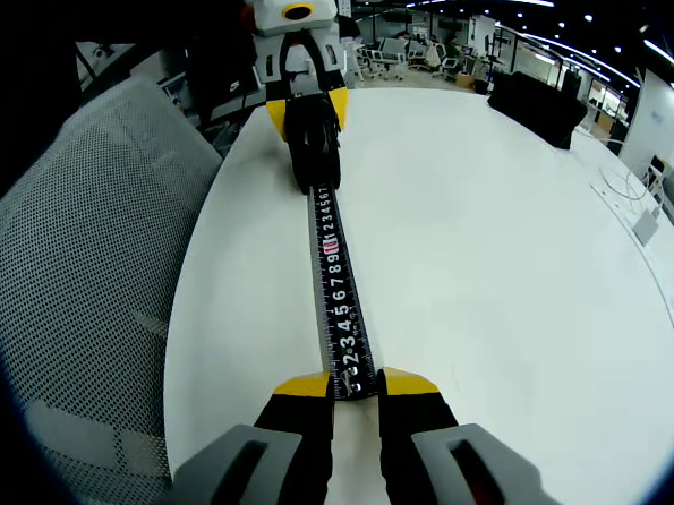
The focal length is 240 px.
Prompt: The spot at pixel 227,302 — depth?
A) 2.6 centimeters
B) 4.7 centimeters
C) 16.2 centimeters
D) 8.8 centimeters
Response: C

Prompt: The spot at pixel 406,381 or the spot at pixel 404,62: which one is farther away from the camera?
A) the spot at pixel 404,62
B) the spot at pixel 406,381
Response: A

Prompt: Are the camera and the spot at pixel 317,254 separated by more than 9 centimeters?
A) Yes
B) No
Response: A

Prompt: Which is closer: the spot at pixel 465,238, the spot at pixel 527,182?
A) the spot at pixel 465,238
B) the spot at pixel 527,182
Response: A

Prompt: What distance is the spot at pixel 252,205 from the camera at?
A) 23.0 centimeters
B) 16.3 centimeters
Response: A

